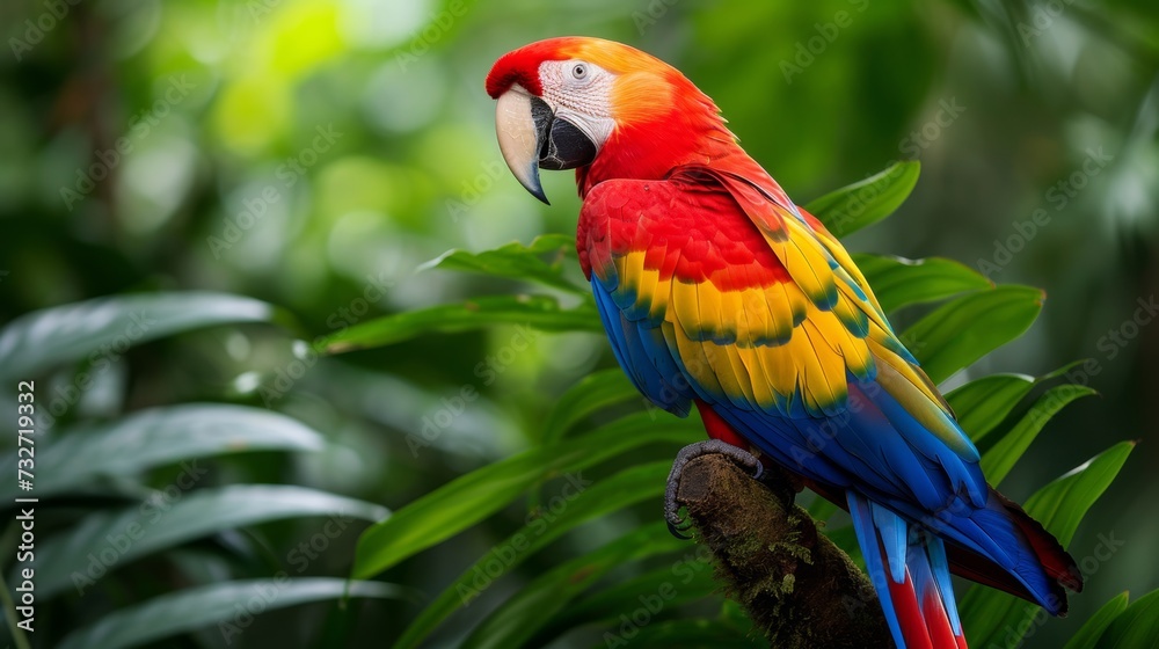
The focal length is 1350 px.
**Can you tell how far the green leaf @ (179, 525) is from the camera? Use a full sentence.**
The green leaf @ (179, 525) appears at a camera distance of 64.1 centimeters.

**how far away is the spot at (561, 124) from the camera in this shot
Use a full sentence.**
Along the camera's viewing axis, the spot at (561, 124) is 58.0 centimeters out.

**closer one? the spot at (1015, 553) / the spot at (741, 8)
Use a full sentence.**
Depth-wise, of the spot at (1015, 553) and the spot at (741, 8), the nearer is the spot at (1015, 553).

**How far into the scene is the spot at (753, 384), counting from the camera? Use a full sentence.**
Looking through the camera, the spot at (753, 384) is about 50.7 centimeters away.

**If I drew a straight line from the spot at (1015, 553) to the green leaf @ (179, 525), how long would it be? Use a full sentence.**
A string stretched from the spot at (1015, 553) to the green leaf @ (179, 525) would measure 38.4 centimeters.

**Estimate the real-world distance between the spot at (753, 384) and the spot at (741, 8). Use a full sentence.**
From the spot at (753, 384) to the spot at (741, 8) it is 44.0 centimeters.

